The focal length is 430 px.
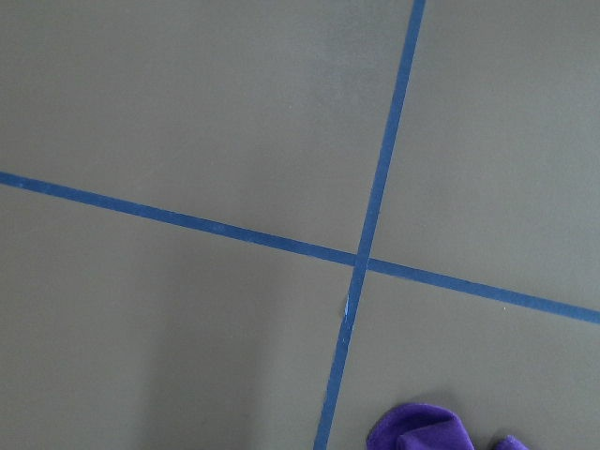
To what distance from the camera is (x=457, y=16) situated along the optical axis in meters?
0.372

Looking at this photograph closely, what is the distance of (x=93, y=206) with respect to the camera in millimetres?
355

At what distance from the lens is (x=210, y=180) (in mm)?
358

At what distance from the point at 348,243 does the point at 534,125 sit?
186 millimetres

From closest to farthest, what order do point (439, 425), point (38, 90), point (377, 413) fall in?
point (439, 425)
point (377, 413)
point (38, 90)

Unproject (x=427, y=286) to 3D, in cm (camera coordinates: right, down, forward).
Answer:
(10.2, 5.1, 35.0)

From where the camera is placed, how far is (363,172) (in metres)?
0.359

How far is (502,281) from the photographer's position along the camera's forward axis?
35.1cm

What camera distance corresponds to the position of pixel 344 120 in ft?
1.190

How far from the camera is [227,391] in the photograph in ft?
1.119

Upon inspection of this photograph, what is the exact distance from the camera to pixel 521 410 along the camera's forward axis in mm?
341

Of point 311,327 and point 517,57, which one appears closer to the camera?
point 311,327

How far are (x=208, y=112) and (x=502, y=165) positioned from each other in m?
0.248

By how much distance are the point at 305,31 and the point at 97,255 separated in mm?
254

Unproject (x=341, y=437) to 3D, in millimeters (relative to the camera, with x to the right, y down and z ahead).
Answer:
(32, 167, 339)

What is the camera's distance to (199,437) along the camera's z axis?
13.29 inches

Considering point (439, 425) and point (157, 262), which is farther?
point (157, 262)

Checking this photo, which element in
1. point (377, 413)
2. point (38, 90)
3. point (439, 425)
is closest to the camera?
point (439, 425)

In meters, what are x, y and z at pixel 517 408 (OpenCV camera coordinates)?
(0.170, 0.146, 0.341)

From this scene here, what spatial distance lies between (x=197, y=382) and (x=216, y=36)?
0.287 metres

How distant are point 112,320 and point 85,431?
88 mm

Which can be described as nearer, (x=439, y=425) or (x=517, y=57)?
(x=439, y=425)

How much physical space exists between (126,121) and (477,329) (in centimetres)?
33.4
